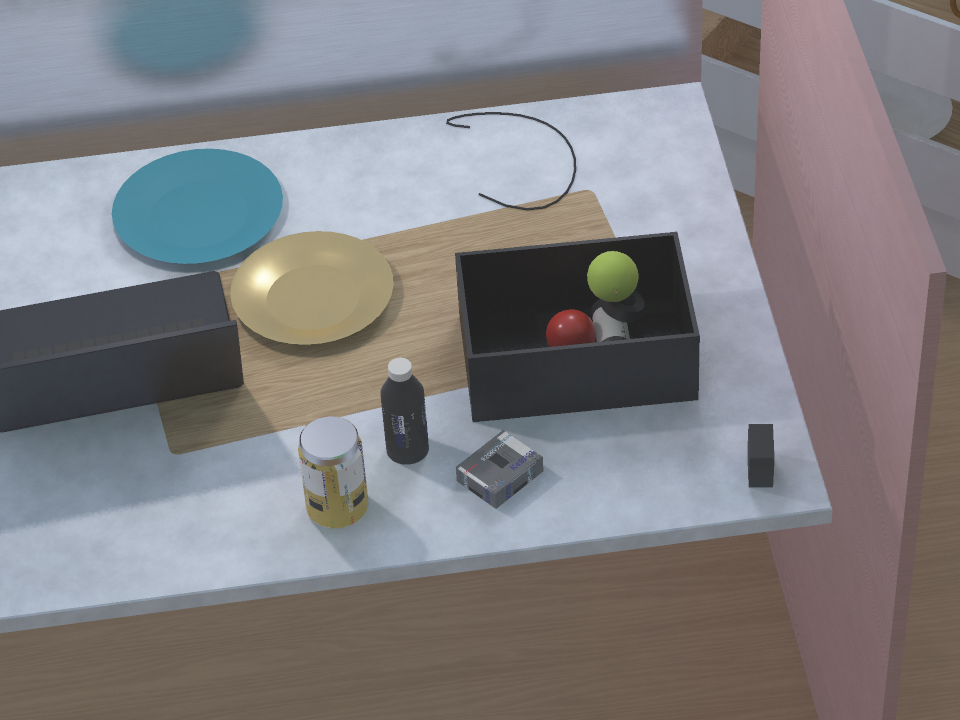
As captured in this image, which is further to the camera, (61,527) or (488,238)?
(488,238)

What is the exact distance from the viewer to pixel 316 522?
3297mm

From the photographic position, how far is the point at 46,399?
337.3 cm

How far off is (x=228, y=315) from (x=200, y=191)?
27.3 centimetres

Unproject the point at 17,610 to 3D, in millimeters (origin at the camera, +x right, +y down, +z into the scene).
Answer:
(-575, 312, 3228)

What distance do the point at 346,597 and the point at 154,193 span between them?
88.9cm

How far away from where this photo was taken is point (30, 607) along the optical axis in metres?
3.231

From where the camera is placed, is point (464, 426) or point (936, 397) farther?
point (936, 397)

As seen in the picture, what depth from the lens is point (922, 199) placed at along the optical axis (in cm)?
445.6

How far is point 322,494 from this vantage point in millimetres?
3248

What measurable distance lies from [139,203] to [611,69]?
29.22 inches

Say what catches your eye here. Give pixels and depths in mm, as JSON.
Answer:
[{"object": "plate", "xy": [197, 206], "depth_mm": 3736}]

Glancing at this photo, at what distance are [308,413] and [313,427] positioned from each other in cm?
20.2

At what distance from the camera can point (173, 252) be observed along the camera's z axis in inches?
144.11

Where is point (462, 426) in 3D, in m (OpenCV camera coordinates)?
(-0.023, 0.087, 3.414)

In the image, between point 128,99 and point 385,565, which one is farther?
point 128,99

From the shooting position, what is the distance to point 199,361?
336.9cm

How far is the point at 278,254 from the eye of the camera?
3.640 metres
